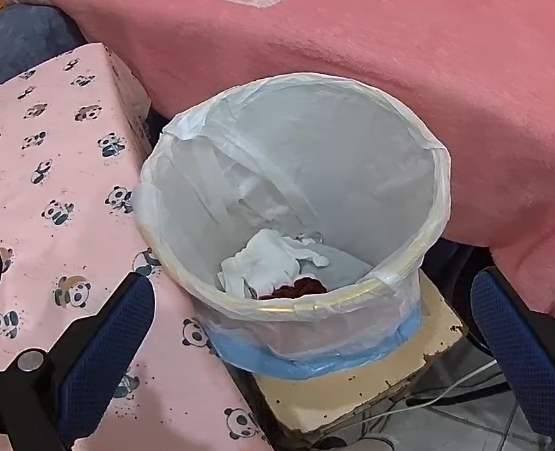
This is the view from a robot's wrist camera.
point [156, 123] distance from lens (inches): 26.6
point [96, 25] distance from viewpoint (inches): 23.9
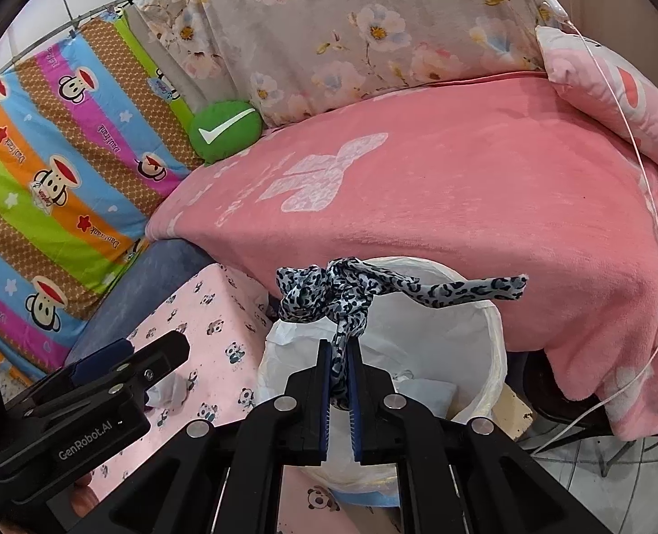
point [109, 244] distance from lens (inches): 34.1
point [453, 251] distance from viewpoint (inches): 11.0
